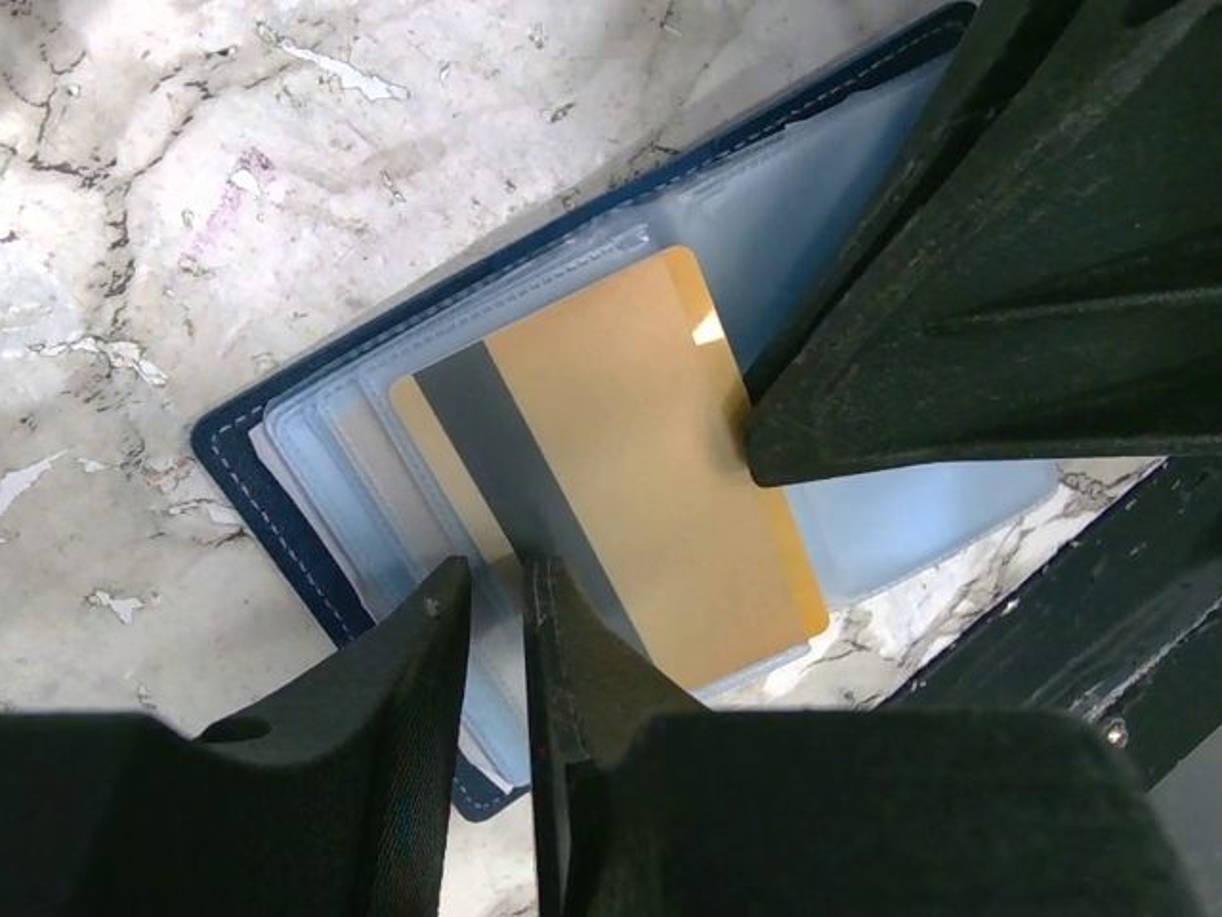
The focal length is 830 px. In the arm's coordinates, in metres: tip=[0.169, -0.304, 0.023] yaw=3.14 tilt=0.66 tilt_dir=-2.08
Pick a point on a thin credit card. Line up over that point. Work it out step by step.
Thin credit card: pixel (571, 421)
Going straight down, the gripper lands at: (494, 569)
Gap right in the picture ≈ 0.013 m
Gap up in the picture ≈ 0.028 m
Picture right, in the arm's axes = (cos(yaw), sin(yaw)) = (cos(3.14), sin(3.14)) = (-1.000, 0.002)
Picture up, in the arm's axes = (-sin(yaw), cos(yaw)) = (-0.002, -1.000)
Move = gap right * picture right + gap up * picture up = 0.013 * (-1.000, 0.002) + 0.028 * (-0.002, -1.000) = (-0.013, -0.028) m
Goal = tip + move = (0.169, -0.304) + (-0.013, -0.028) = (0.156, -0.332) m
Distance to move = sqrt((-0.013)^2 + (-0.028)^2) = 0.031 m
Already lined up (within 0.02 m)? 0.031 >= 0.02, so no
